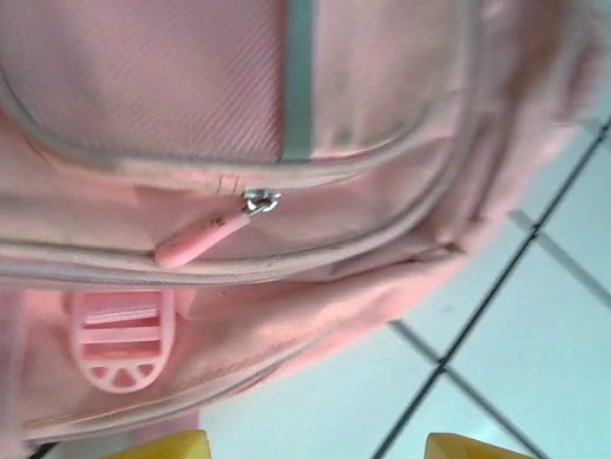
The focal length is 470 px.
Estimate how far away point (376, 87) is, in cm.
15.1
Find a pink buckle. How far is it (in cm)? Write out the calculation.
Location: (116, 348)
Edges: (70, 344), (174, 341)
Apparent size = √((174 − 70)² + (344 − 341)²) = 104 px
Actual size ≈ 3.2 cm
Depth = focal length × actual size ÷ apparent size = 470 × 3.2 ÷ 104 = 14.5 cm
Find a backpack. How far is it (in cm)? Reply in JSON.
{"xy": [228, 142], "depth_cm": 13.5}
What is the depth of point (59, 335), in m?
0.149
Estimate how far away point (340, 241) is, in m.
0.162
